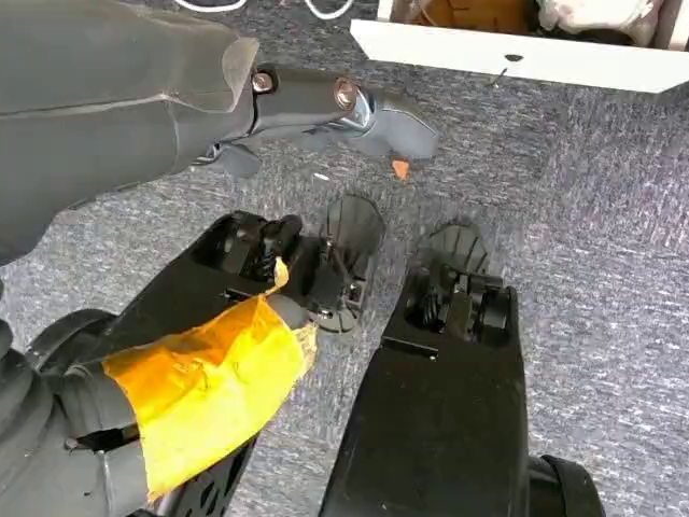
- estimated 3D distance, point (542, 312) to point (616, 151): 264mm.
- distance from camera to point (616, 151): 677mm.
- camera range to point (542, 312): 753mm.
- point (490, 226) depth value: 744mm.
